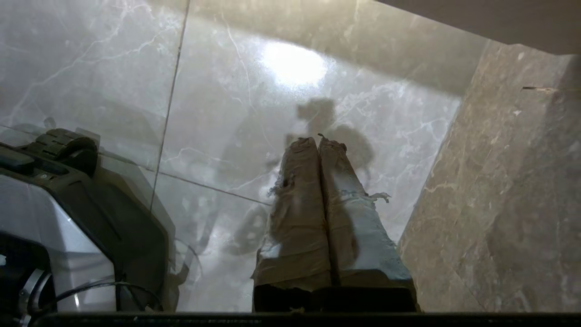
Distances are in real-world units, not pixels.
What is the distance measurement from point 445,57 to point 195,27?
46.1 centimetres

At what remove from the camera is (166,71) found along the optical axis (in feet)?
1.801

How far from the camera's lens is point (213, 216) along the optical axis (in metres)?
0.641

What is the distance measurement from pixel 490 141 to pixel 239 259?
0.554 meters

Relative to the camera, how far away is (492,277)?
37.0cm

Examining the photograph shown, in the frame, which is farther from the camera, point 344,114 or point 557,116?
point 344,114

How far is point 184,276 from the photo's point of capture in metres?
0.692

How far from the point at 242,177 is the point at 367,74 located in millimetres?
317

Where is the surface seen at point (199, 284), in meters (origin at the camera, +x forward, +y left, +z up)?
(0.707, 0.230, -0.292)

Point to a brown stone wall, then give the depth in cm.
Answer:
[499,190], 39.7 cm

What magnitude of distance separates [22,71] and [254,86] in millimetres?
463

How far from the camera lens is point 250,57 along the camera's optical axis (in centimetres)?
53.7

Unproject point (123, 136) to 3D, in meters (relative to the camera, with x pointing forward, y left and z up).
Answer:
(0.592, 0.348, 0.057)

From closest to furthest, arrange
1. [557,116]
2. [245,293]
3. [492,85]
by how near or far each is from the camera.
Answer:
[557,116], [492,85], [245,293]

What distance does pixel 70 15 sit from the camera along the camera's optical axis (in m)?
0.531

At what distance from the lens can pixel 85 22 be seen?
0.533 m

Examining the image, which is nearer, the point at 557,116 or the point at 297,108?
the point at 557,116

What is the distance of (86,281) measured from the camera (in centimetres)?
43.9
